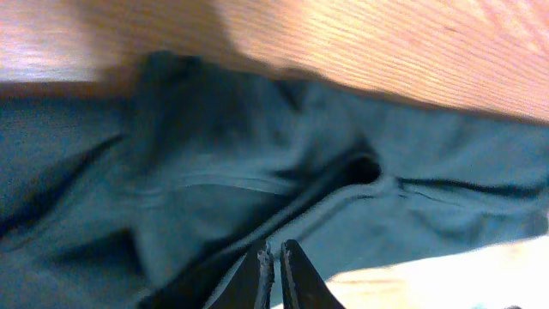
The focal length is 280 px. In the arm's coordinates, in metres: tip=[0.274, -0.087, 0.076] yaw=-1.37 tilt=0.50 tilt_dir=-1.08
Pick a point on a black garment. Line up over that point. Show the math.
Black garment: pixel (238, 158)
Where the gripper would land: (214, 178)
Error right in the image ≈ 0.013 m
Error up in the image ≈ 0.012 m
Image right, in the arm's axes = (cos(yaw), sin(yaw)) = (cos(-1.37), sin(-1.37)) = (0.199, -0.980)
Image up, in the arm's axes = (-sin(yaw), cos(yaw)) = (0.980, 0.199)
Move = error right · image right + error up · image up = 0.013 · (0.199, -0.980) + 0.012 · (0.980, 0.199) = (0.014, -0.010) m
Target = tip + move = (0.274, -0.087) + (0.014, -0.010) = (0.288, -0.097) m
Distance to move = √(0.014² + (-0.010)²) = 0.017 m
Lined up already (within 0.02 m)? 0.017 < 0.02, so yes
